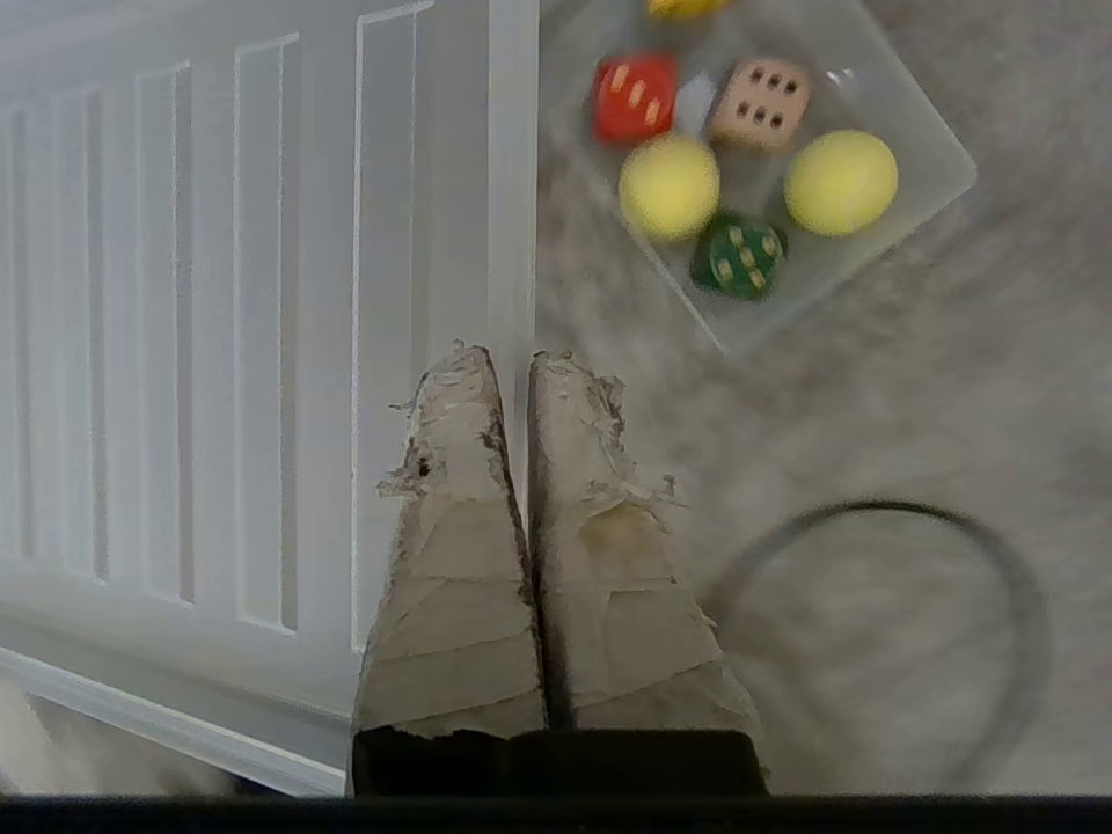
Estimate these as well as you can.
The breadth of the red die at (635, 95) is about 2.1 in.
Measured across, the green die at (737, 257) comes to 2.2 in.
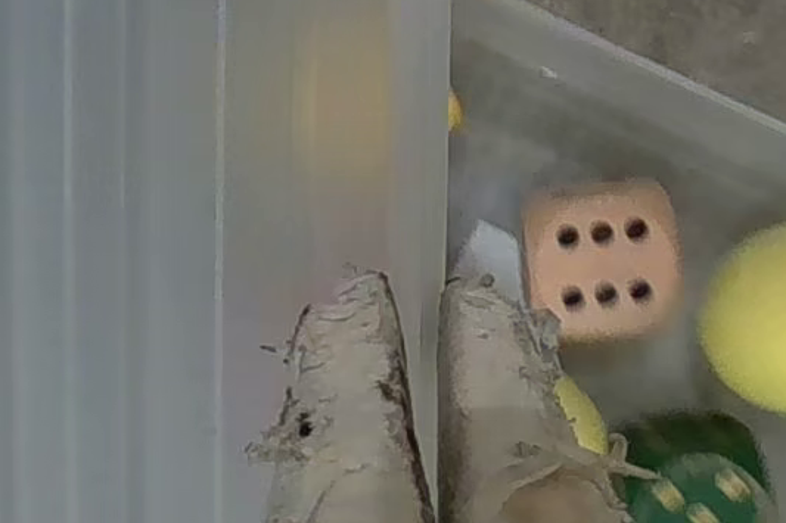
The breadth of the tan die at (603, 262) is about 2.0 in.
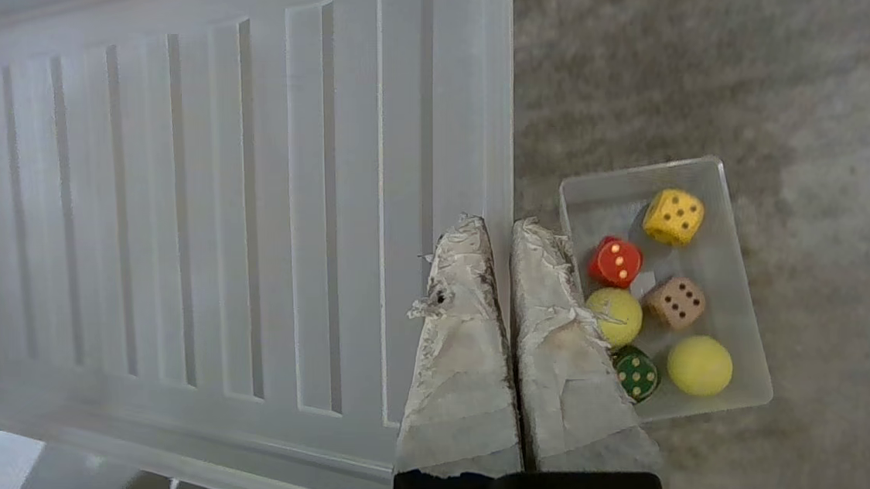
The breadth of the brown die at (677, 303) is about 2.1 in.
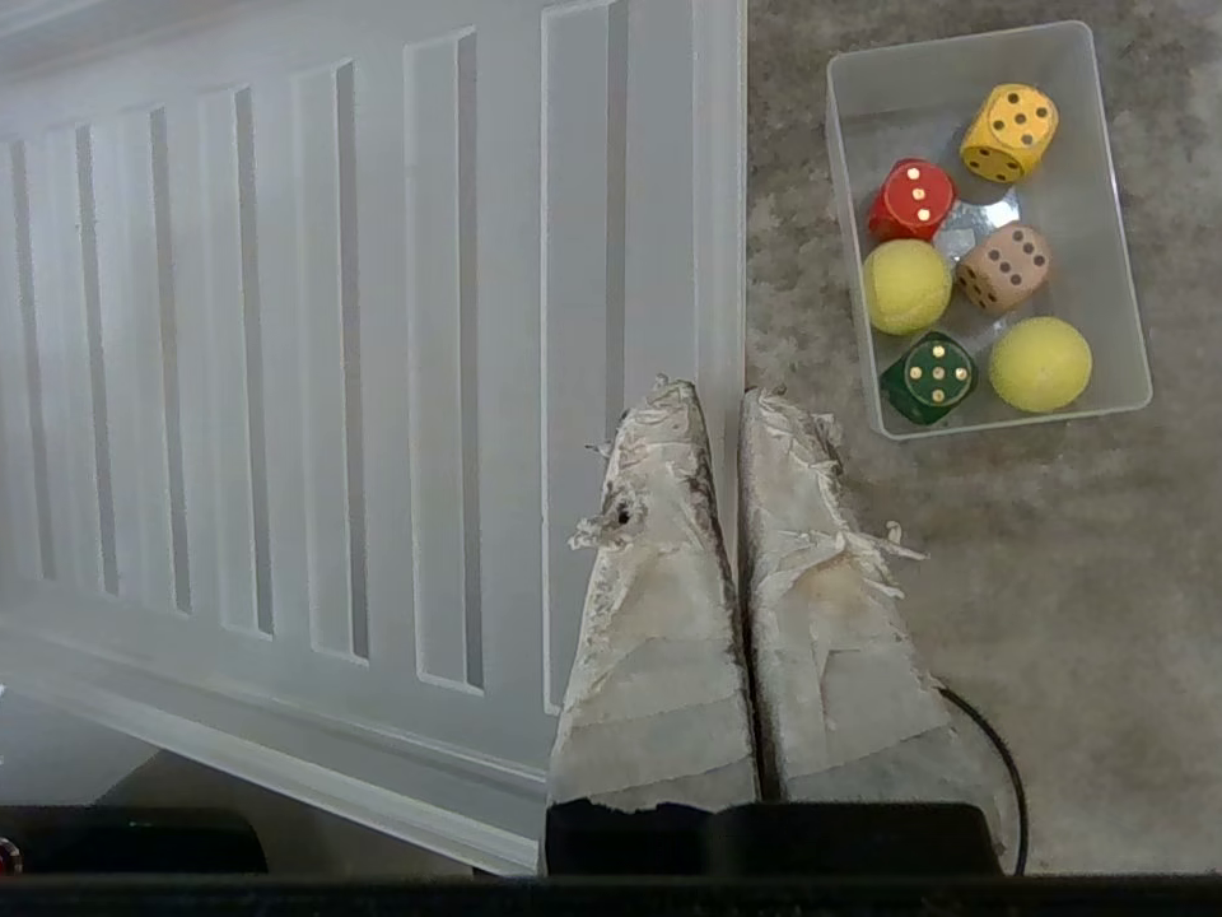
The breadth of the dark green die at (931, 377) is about 2.5 in.
